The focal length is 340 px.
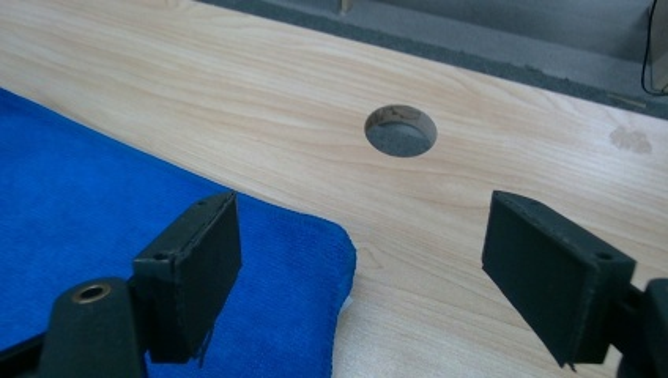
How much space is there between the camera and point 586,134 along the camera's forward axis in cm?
23.5

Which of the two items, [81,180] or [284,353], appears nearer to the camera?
[284,353]

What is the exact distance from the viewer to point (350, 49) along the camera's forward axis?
292mm

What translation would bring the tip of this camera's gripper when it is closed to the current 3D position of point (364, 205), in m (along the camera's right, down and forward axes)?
(0.010, 0.004, 0.092)

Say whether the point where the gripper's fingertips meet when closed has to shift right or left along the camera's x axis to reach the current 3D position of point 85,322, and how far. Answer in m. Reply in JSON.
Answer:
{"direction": "left", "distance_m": 0.047}

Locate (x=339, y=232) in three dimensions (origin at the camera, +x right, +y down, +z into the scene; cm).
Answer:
(0.3, 2.2, 17.4)

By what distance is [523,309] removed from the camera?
0.08 metres

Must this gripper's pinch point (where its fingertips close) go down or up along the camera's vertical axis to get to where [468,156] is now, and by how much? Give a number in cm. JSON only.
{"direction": "up", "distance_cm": 2.8}

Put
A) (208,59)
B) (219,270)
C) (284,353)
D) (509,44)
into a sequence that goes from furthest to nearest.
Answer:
(509,44), (208,59), (284,353), (219,270)

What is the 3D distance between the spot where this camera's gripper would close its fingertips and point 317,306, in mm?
74

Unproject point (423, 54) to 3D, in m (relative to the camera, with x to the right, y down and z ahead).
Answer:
(0.321, -0.481, 1.224)

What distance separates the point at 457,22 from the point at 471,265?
140.7cm

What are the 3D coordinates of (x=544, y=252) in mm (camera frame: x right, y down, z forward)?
(45, 14, 73)

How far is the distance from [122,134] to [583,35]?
160.7 cm

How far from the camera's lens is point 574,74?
1.16 m

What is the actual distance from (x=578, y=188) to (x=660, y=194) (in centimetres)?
4.7

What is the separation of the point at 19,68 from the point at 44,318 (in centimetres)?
23.1

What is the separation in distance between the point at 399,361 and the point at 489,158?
0.14m

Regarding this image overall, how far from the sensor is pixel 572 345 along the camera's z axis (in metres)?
0.07

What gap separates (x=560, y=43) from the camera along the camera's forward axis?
1.26m

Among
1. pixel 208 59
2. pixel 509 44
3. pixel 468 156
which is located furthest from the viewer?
pixel 509 44

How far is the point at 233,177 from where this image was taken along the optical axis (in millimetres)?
217

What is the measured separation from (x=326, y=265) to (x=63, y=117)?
0.726ft

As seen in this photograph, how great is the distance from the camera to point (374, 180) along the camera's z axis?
0.705 feet

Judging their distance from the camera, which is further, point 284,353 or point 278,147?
point 278,147

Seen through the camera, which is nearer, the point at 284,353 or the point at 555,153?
the point at 284,353

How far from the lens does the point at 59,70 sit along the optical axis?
0.28 metres
